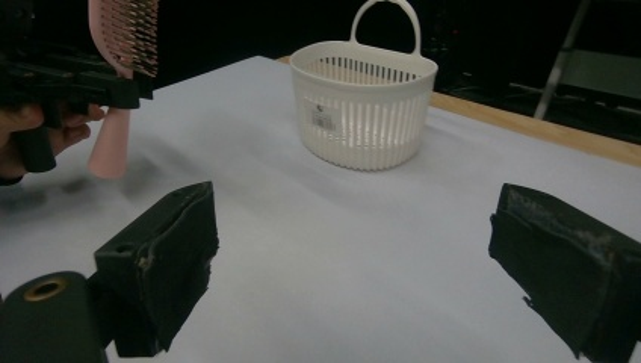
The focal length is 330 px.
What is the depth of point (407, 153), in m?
0.361
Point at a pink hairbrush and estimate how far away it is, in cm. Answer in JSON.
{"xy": [123, 18], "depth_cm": 22.9}
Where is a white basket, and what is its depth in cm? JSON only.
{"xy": [363, 114], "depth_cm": 31.5}
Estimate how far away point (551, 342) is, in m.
0.211
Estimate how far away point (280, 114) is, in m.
0.479
